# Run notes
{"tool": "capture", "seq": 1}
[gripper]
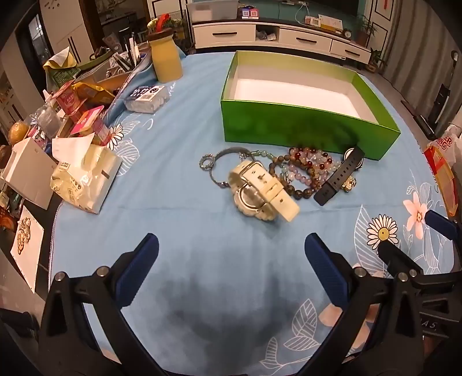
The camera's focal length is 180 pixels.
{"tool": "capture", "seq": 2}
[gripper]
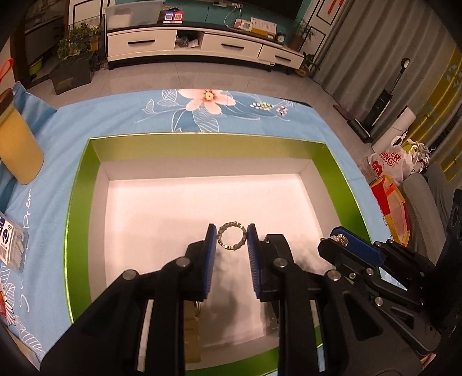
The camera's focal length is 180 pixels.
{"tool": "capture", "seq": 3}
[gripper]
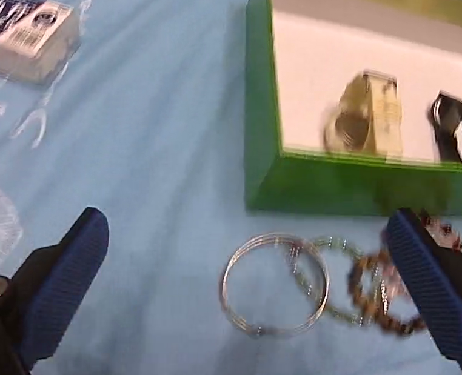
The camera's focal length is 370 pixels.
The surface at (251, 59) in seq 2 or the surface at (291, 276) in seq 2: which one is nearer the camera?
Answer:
the surface at (291, 276) in seq 2
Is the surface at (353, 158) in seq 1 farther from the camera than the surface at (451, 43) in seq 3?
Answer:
no
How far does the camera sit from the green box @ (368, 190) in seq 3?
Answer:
about 7.7 in
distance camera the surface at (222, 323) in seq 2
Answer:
about 5.2 in
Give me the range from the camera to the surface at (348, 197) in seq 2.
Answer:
about 6.9 in
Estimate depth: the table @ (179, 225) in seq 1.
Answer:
about 7.6 in
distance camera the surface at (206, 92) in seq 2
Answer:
about 12.4 in
